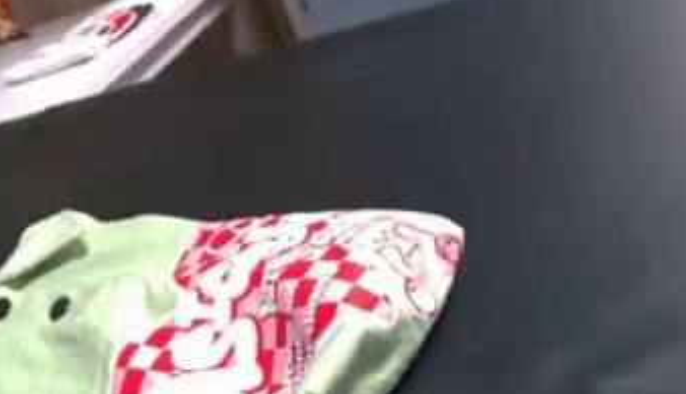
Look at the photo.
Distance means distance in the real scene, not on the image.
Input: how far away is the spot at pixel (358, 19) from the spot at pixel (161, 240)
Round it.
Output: 326cm.
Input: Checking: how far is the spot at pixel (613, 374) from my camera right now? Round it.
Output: 23cm.
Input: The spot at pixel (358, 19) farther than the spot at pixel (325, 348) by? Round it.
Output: 323cm.
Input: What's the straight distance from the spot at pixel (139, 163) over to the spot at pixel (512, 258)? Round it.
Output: 35cm.
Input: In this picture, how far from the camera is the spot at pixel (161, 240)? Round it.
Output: 35cm.
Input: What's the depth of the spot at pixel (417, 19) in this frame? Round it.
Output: 59cm.
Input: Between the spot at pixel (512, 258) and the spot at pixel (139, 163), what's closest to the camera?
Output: The spot at pixel (512, 258).
